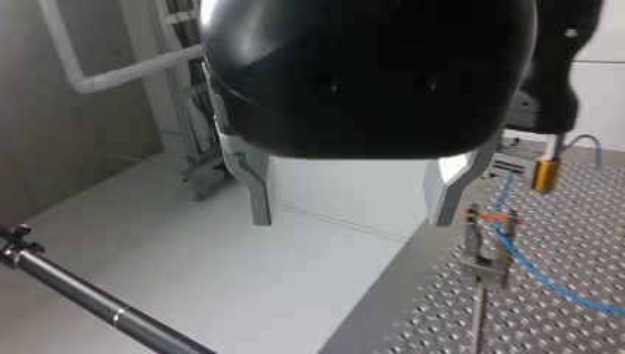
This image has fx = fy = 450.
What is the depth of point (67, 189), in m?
2.308
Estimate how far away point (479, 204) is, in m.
0.624
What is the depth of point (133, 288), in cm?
164.0
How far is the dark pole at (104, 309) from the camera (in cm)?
54.8
